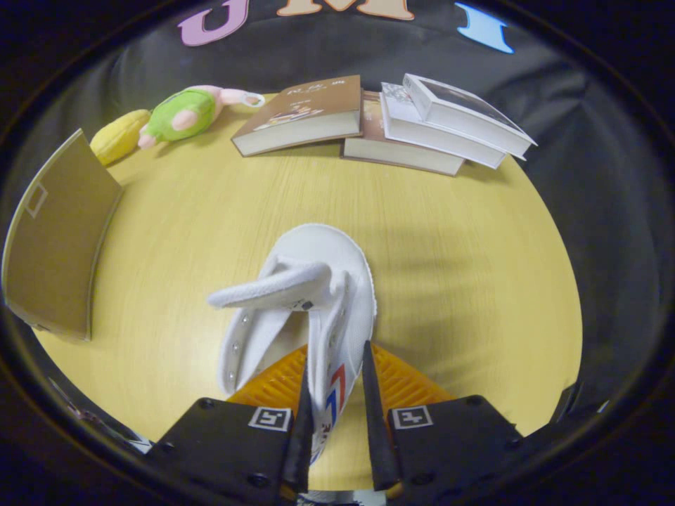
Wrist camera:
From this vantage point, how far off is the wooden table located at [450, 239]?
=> 8.8 inches
